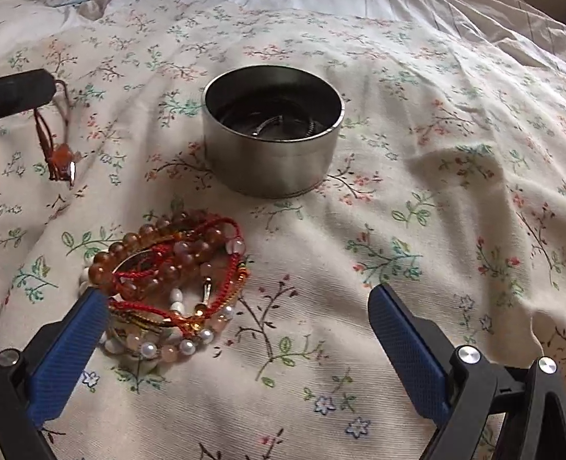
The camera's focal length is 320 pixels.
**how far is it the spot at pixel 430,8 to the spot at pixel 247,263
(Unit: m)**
roughly 0.670 metres

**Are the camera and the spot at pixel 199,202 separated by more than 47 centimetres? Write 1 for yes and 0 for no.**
0

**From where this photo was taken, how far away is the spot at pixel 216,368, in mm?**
roughly 137 millimetres

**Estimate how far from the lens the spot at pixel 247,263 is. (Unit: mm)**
roughly 181 millimetres

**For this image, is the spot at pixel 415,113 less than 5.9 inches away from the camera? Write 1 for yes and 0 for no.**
0

